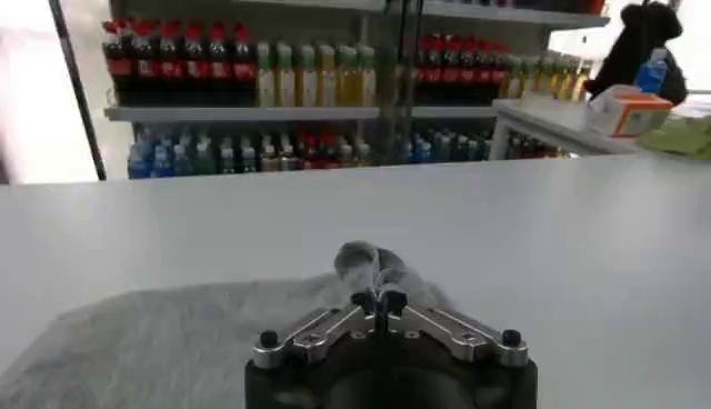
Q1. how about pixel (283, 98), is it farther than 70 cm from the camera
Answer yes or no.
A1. Yes.

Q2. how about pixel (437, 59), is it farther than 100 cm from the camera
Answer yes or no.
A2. Yes.

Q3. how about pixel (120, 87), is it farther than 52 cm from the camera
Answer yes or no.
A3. Yes.

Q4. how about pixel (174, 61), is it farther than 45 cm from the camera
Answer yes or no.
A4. Yes.

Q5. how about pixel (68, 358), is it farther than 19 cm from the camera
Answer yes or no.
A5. Yes.

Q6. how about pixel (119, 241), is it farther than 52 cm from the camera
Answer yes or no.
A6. No.

